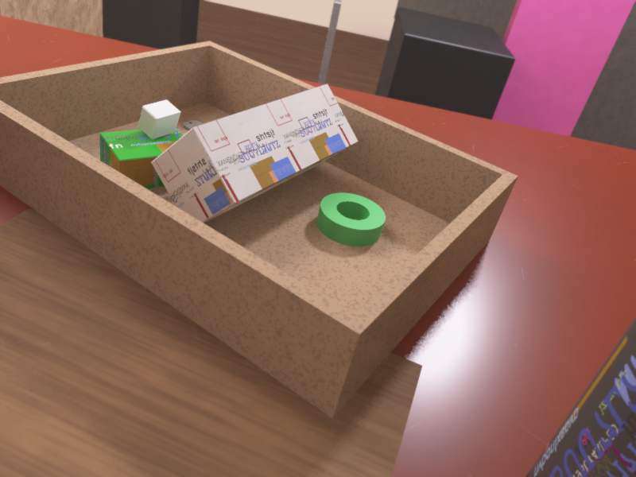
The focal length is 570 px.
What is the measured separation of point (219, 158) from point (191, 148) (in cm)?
2.4

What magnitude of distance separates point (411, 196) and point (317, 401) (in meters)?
0.298

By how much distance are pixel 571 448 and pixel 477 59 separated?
180.0 centimetres

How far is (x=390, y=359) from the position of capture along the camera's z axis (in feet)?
1.359

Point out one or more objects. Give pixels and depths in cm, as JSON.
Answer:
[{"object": "box", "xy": [252, 152], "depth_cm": 47.6}, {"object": "block", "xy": [159, 119], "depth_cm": 52.8}]

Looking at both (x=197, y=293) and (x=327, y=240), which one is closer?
(x=197, y=293)

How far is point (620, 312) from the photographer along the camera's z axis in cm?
52.1

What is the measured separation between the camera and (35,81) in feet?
1.687

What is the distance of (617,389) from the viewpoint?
0.239 meters

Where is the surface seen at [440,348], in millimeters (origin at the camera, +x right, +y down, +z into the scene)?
(93, 84, 435)

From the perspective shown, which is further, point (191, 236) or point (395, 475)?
point (191, 236)

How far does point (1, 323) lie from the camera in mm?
372

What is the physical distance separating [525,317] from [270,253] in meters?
0.225

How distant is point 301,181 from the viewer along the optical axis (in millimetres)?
599

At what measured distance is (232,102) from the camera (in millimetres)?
693

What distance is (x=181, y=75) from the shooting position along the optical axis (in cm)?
66.3

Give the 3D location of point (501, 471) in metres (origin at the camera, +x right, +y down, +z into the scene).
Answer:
(0.114, 0.145, 0.354)

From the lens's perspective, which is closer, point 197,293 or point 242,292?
point 242,292
